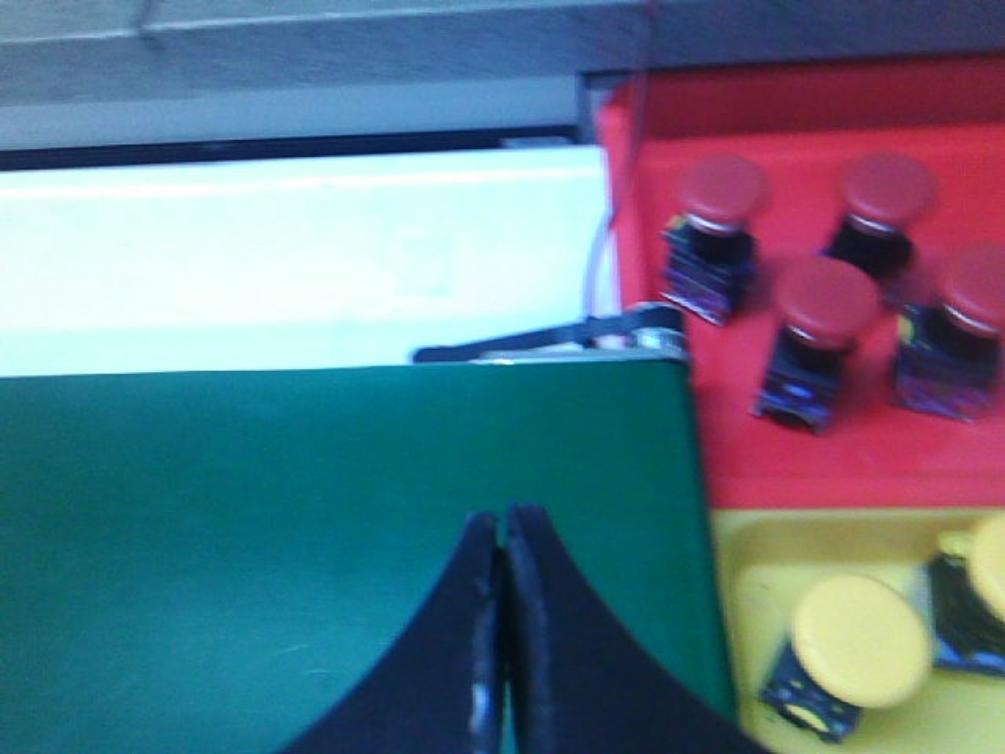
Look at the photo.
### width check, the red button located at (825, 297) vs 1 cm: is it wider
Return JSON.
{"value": true}

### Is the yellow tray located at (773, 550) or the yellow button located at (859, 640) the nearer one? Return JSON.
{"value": "yellow button"}

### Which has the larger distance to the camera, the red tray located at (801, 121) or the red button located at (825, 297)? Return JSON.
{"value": "red tray"}

